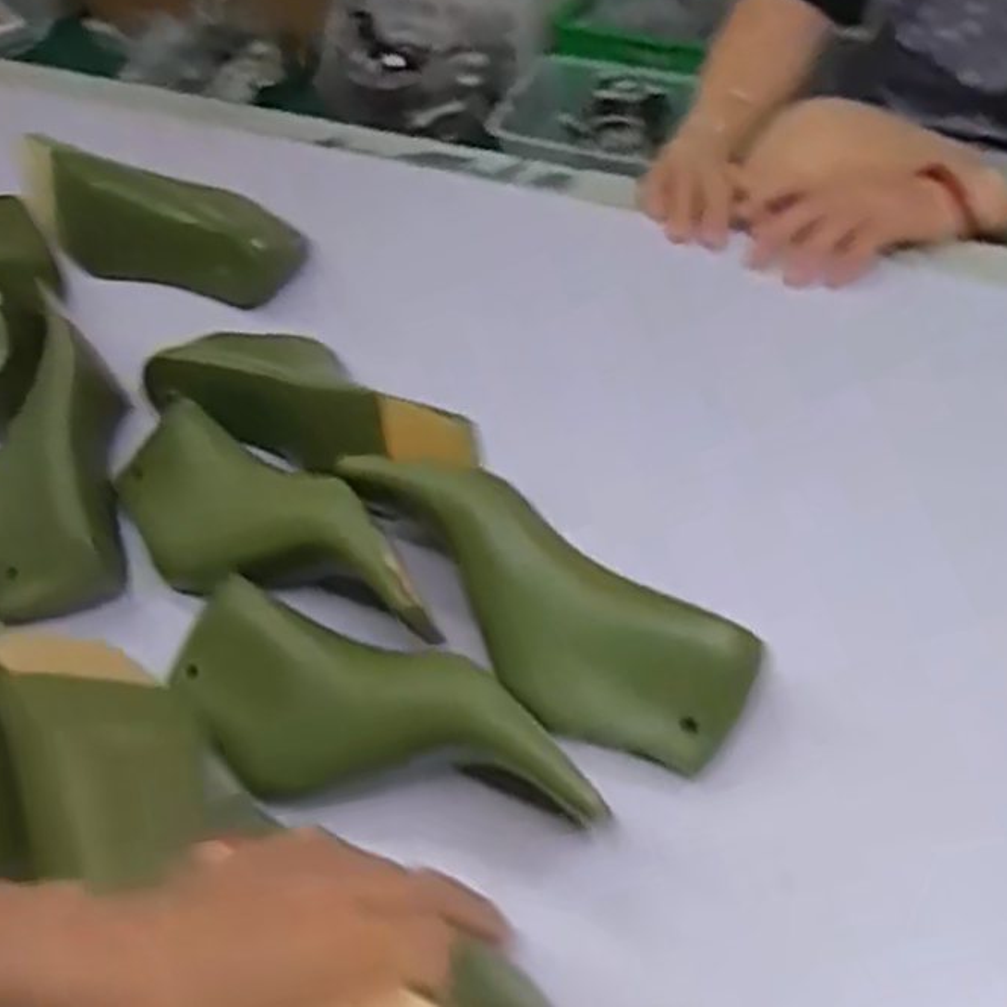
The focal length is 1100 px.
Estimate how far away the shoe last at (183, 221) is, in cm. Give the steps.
Endpoints: (24, 173), (307, 255)
True span ≈ 23.2 cm
Span in the image = sqrt((307 - 24)^2 + (255 - 173)^2) = 295 px
Distance from the camera = focal length * true span / span in the image = 1100 * 23.2 / 295 = 86.5 cm
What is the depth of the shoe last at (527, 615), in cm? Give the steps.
Endpoints: (331, 468), (738, 720)
True span ≈ 23.8 cm
Span in the image = sqrt((738 - 331)^2 + (720 - 468)^2) = 479 px
Distance from the camera = focal length * true span / span in the image = 1100 * 23.8 / 479 = 54.7 cm
